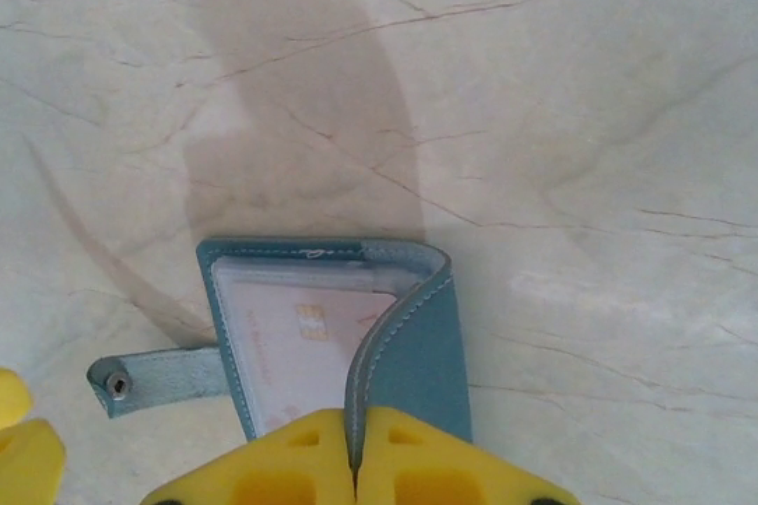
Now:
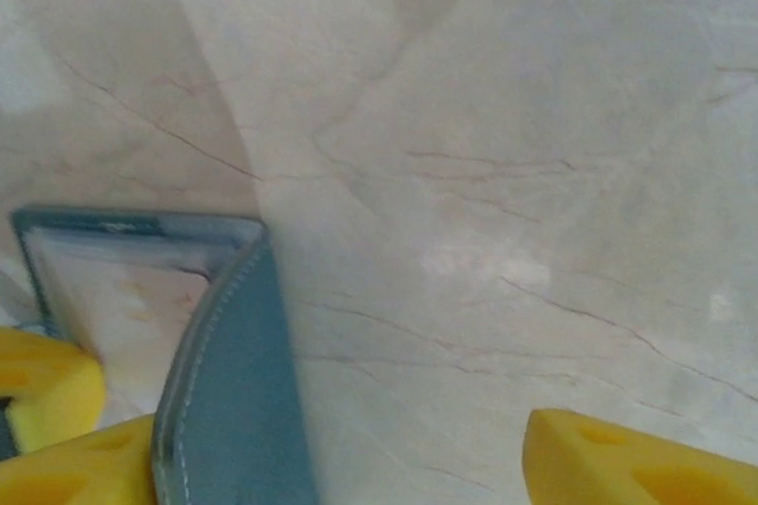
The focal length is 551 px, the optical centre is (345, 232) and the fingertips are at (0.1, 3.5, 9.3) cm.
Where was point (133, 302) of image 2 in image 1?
[312, 324]
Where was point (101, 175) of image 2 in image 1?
[302, 212]
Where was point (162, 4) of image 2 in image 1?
[403, 65]
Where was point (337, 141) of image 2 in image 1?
[568, 196]
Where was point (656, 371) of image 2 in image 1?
out of view
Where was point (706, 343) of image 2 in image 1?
out of view
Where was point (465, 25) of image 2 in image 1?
[722, 102]
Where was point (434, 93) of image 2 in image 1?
[678, 159]
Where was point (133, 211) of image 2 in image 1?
[336, 238]
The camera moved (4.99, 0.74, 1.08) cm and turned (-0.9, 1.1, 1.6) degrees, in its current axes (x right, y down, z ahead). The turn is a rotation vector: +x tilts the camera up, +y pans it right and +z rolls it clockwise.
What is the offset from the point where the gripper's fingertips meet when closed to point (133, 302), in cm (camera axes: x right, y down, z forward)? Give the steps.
Same point in image 1: (312, 324)
Lens distortion: small
With the camera's turn undone = (312, 324) rotated by (0.9, -1.1, -1.6) degrees = (304, 316)
Disparity in x = 304 − 133 = 171 px
Pixels from centre = 304 − 345 = -41 px
Depth = (focal length × move right − pixels from centre × move ahead) / disparity = (551 × 4.99 − (-41) × 1.08) / 171 = (2749.49 − (-44.28)) / 171 = 2793.77 / 171 = 16.3 cm
Right of the camera = (x − centre x) × depth / focal length = (133 − 345) × 16.3 / 551 = -6.3 cm
Down from the camera = (y − centre y) × depth / focal length = (302 − 232) × 16.3 / 551 = 2.1 cm
From the fingertips = (right, down, depth) − fingertips = (-6.3, 2.1, 16.3) − (0.1, 3.5, 9.3) = (-6.4, -1.4, 7.0) cm
Is that point where the fingertips would close? no
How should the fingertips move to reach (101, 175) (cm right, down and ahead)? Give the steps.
Same point in image 1: (302, 212)
Lens distortion: small
With the camera's turn undone = (302, 212) rotated by (0.9, -1.1, -1.6) degrees = (291, 205)
Disparity in x = 291 − 101 = 190 px
Pixels from centre = 291 − 345 = -54 px
Depth = (focal length × move right − pixels from centre × move ahead) / disparity = (551 × 4.99 − (-54) × 1.08) / 190 = (2749.49 − (-58.32)) / 190 = 2807.81 / 190 = 14.8 cm
Right of the camera = (x − centre x) × depth / focal length = (101 − 345) × 14.8 / 551 = -6.6 cm
Down from the camera = (y − centre y) × depth / focal length = (175 − 232) × 14.8 / 551 = -1.5 cm
From the fingertips = (right, down, depth) − fingertips = (-6.6, -1.5, 14.8) − (0.1, 3.5, 9.3) = (-6.7, -5.0, 5.5) cm
Is that point where the fingertips would close? no
